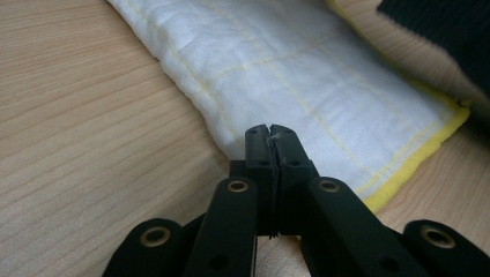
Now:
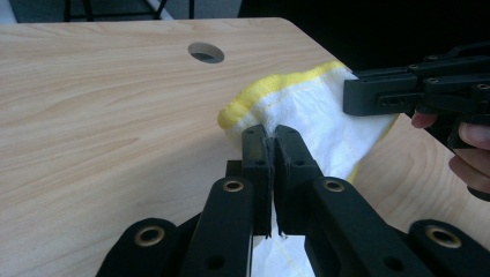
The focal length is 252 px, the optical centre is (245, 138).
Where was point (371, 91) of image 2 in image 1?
moved
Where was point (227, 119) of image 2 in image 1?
moved
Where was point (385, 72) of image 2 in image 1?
moved
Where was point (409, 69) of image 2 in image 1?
moved
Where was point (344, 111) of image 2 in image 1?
moved
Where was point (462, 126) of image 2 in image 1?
moved
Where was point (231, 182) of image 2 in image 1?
on the gripper
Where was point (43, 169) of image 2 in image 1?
out of view
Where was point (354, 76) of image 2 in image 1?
moved
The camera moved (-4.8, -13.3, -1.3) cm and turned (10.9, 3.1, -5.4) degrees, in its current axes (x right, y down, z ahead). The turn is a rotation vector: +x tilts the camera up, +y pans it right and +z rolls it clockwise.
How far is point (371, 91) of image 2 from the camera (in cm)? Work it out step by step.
In image 1: it moved, so can't triangulate
Depth by eye ≈ 15.2 cm
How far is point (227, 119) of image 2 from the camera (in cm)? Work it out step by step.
In image 1: it moved, so can't triangulate
Depth by eye ≈ 12.4 cm
